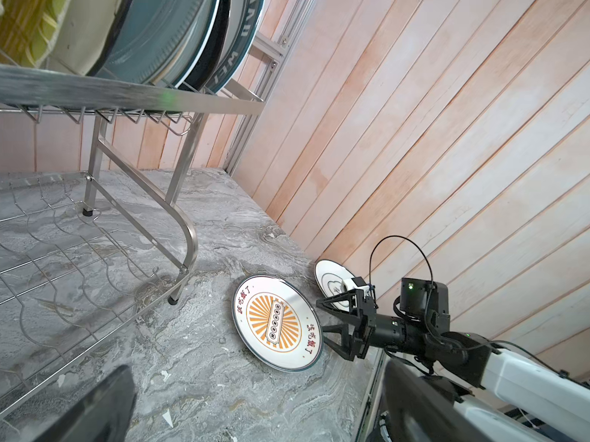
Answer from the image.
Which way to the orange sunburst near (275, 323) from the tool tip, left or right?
Right
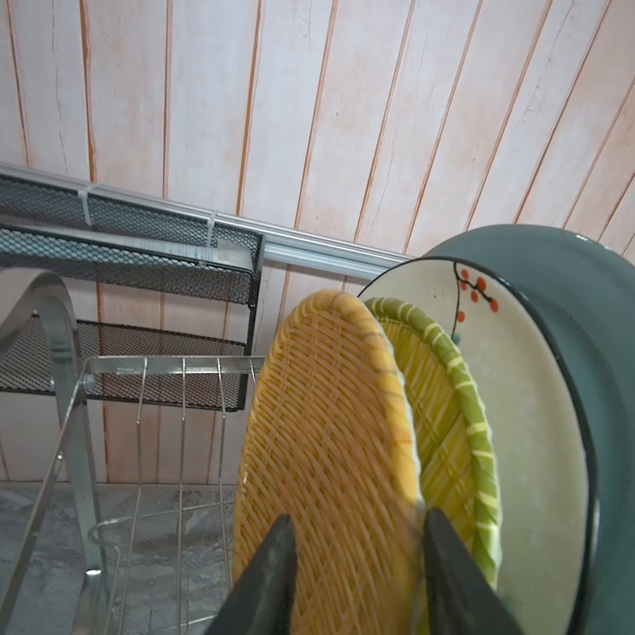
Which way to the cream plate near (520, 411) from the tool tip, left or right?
Right
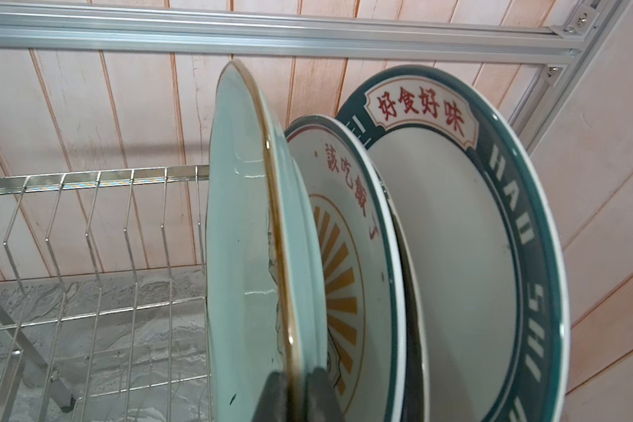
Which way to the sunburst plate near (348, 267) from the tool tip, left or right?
Right
